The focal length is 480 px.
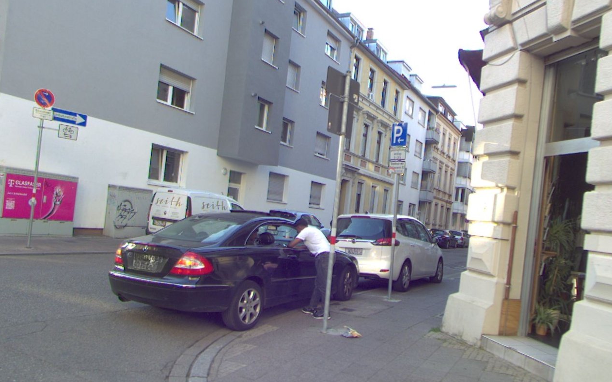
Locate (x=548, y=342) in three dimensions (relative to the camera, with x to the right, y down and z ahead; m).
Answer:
(2.92, 1.75, 5.59)

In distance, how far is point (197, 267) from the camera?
542cm

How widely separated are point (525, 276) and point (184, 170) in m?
14.4

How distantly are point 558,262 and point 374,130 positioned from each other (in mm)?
27750

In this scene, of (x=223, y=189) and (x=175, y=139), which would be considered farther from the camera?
(x=223, y=189)

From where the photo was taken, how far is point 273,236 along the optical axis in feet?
22.9

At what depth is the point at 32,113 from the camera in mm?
12931

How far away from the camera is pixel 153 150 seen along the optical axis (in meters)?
16.9

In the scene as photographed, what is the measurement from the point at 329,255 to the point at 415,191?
37.1 m

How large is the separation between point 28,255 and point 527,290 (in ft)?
32.4

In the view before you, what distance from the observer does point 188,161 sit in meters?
18.0

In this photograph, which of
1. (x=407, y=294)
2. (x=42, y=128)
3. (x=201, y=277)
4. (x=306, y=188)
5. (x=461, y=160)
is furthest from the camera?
(x=461, y=160)

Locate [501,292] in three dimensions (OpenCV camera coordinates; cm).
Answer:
(231, 115, 553)

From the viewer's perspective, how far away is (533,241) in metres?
5.56

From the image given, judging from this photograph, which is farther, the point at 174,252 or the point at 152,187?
the point at 152,187

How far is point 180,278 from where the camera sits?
5.38 meters

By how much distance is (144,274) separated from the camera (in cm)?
559

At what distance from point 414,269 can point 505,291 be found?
5.04 m

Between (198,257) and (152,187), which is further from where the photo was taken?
(152,187)

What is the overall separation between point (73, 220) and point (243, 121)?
753 cm

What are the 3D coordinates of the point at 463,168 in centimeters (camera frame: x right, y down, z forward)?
(1832, -250, 5517)

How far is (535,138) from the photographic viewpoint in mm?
5656

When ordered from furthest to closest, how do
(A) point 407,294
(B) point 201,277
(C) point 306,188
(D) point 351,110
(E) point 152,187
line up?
(C) point 306,188, (E) point 152,187, (A) point 407,294, (D) point 351,110, (B) point 201,277
